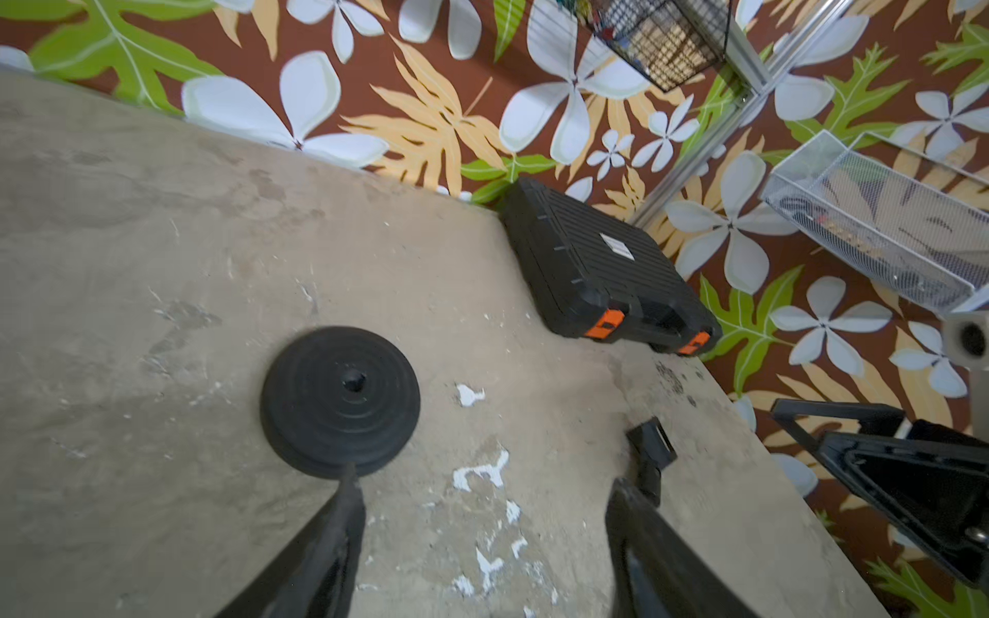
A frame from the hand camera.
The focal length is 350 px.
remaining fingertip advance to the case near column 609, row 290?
35 cm ahead.

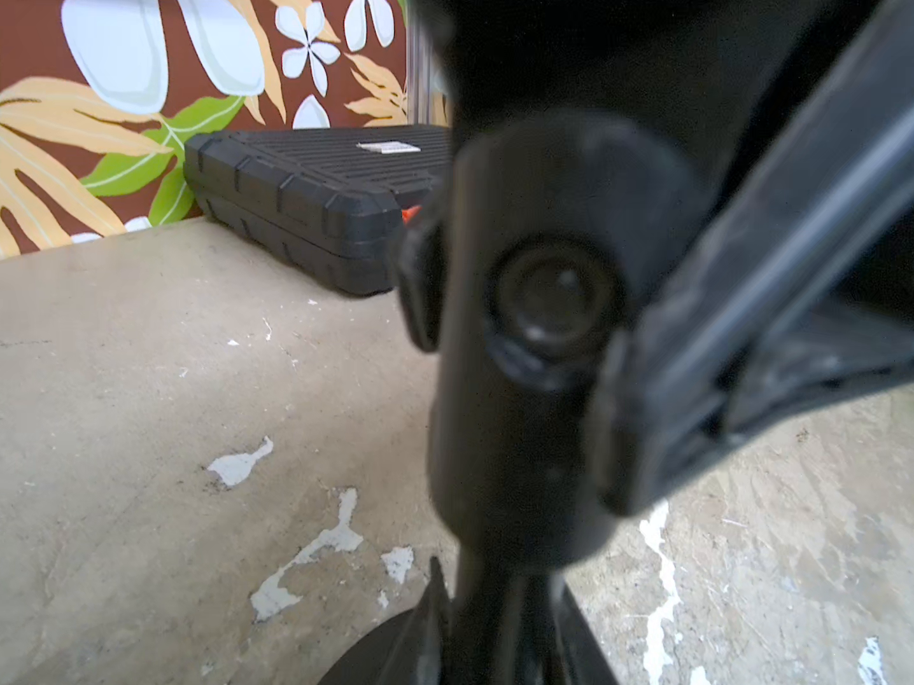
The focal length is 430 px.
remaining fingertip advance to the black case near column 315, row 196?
29 cm ahead.

